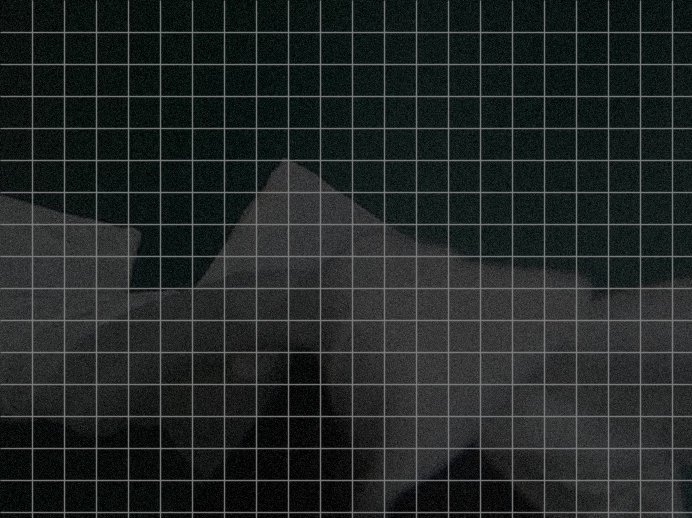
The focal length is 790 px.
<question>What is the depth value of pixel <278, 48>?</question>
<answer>around 0.484 m</answer>
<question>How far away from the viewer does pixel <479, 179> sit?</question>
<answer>around 0.452 m</answer>
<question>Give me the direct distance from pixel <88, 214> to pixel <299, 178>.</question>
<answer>around 0.124 m</answer>
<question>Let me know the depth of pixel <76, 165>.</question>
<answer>around 0.466 m</answer>
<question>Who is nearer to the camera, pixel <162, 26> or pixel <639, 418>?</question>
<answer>pixel <639, 418></answer>
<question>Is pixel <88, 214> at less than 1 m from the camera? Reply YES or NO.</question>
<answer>YES</answer>
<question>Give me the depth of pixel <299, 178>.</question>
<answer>around 0.444 m</answer>
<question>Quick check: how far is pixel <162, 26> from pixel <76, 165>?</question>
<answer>around 0.104 m</answer>
